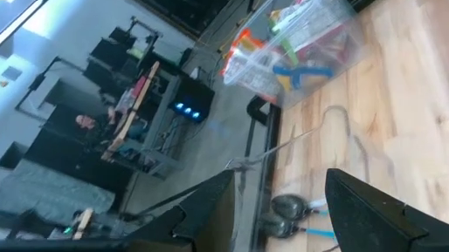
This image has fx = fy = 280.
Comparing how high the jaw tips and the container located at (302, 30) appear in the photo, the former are lower.
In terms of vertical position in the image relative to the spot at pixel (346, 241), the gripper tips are further up.
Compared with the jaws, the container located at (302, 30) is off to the right.
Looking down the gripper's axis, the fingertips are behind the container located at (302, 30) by 40.8 cm.
